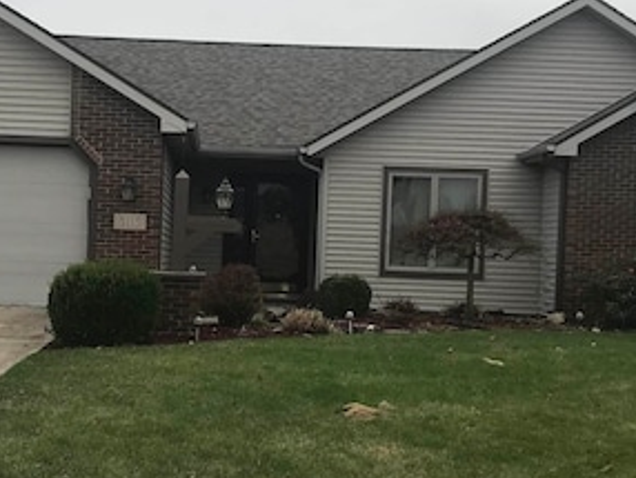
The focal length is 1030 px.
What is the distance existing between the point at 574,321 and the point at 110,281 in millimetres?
7463

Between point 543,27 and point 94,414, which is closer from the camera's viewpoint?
point 94,414

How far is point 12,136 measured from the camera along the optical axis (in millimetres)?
15327

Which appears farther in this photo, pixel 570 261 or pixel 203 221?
pixel 203 221

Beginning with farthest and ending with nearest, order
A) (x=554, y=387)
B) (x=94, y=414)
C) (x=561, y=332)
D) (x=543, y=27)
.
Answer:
1. (x=543, y=27)
2. (x=561, y=332)
3. (x=554, y=387)
4. (x=94, y=414)

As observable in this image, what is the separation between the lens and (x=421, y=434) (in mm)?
6943

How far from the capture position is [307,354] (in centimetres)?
1016

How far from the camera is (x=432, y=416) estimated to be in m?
7.49

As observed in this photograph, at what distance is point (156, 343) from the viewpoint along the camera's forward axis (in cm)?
1128

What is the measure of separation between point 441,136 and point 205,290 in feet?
18.6

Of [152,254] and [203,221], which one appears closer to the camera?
[152,254]

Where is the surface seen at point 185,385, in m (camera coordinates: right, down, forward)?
(-1.08, 1.19, 8.25)

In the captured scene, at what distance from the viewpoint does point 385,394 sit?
27.0ft

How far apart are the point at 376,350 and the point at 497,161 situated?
23.2 feet

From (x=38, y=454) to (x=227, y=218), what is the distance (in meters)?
13.9

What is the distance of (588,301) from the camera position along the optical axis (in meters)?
14.7

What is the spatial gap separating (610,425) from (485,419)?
87cm

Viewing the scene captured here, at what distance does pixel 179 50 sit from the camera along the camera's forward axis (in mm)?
23361

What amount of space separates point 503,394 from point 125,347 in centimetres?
415

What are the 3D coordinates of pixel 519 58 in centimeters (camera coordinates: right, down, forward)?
(325, -292, 1711)

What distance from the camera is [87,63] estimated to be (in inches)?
604

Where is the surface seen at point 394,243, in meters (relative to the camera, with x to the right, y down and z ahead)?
(1.23, 0.08, 16.83)

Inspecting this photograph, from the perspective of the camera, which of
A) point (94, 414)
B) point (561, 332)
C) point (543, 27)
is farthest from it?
point (543, 27)
